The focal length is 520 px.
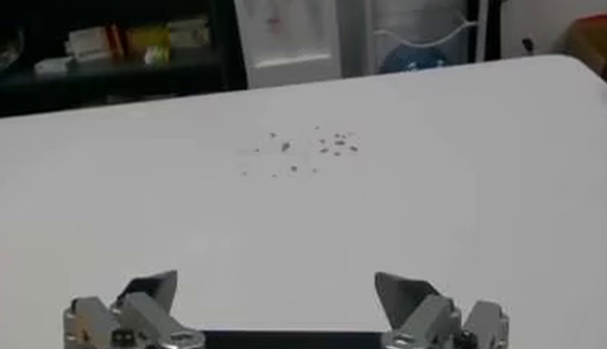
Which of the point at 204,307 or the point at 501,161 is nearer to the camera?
the point at 204,307

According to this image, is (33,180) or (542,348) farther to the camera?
(33,180)

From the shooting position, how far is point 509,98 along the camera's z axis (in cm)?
56.3

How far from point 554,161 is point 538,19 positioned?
5.618 feet

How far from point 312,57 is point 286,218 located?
4.147 feet

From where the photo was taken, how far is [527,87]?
1.899 ft

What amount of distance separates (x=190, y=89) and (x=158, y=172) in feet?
5.144

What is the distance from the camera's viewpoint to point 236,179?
491 millimetres

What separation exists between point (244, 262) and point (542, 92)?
374 mm

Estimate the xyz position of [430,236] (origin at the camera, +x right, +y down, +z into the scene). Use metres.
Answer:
(0.094, 0.046, 0.403)

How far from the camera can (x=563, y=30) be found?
1.980 meters

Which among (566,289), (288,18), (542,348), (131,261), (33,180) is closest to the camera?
(542,348)

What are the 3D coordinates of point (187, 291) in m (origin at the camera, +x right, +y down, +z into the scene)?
(-0.086, 0.086, 0.377)

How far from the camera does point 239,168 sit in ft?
1.662

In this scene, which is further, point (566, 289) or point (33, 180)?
point (33, 180)

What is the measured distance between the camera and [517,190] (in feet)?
1.435

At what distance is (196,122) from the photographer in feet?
1.956

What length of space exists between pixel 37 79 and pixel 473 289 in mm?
1804

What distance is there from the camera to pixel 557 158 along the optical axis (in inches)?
18.37

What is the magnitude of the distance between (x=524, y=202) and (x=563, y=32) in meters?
1.823

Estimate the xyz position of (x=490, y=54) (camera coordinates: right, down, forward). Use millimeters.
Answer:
(638, -414, 1854)

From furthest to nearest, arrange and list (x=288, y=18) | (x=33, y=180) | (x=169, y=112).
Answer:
(x=288, y=18), (x=169, y=112), (x=33, y=180)

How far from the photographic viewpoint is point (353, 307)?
352 millimetres
